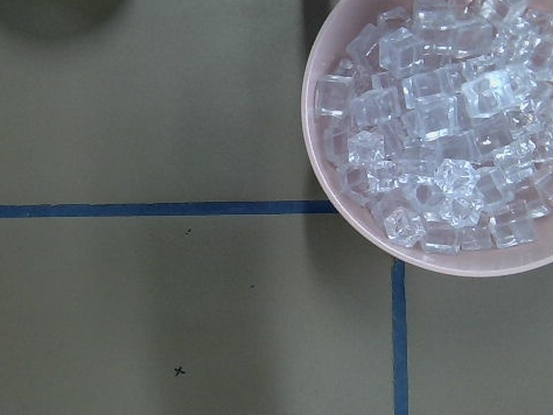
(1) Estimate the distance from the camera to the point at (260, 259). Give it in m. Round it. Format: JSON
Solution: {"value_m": 0.41}
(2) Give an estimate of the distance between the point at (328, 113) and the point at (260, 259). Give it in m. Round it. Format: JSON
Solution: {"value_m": 0.12}
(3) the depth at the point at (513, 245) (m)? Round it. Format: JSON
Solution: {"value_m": 0.35}
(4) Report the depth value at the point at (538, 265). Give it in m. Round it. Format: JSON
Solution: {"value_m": 0.31}
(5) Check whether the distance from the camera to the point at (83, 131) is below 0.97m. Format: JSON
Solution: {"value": true}
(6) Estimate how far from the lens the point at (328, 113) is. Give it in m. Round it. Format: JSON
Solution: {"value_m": 0.36}
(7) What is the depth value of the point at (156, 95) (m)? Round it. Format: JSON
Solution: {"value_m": 0.43}
